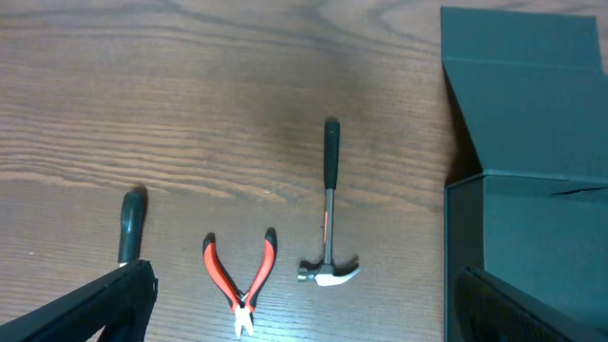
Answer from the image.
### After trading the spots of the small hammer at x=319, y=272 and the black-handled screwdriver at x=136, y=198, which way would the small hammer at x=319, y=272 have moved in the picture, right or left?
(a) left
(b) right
a

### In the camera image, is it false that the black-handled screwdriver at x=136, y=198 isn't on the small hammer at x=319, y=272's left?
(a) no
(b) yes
b

